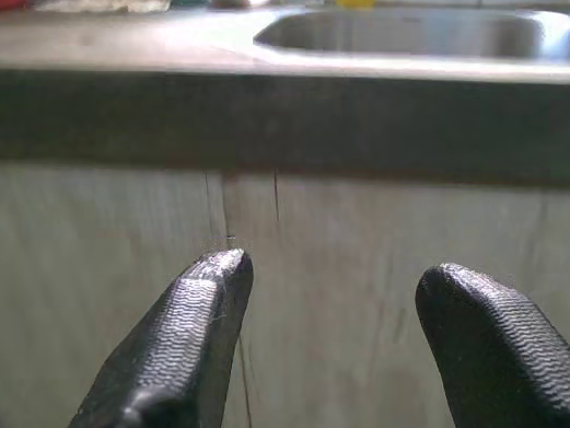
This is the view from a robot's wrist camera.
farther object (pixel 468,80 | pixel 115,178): Pixel 115,178.
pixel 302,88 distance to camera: 328 millimetres.
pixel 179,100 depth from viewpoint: 349 millimetres.
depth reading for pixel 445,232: 392 millimetres.
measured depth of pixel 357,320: 469 millimetres.
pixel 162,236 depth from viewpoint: 448 millimetres.
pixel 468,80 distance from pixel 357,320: 268 millimetres.
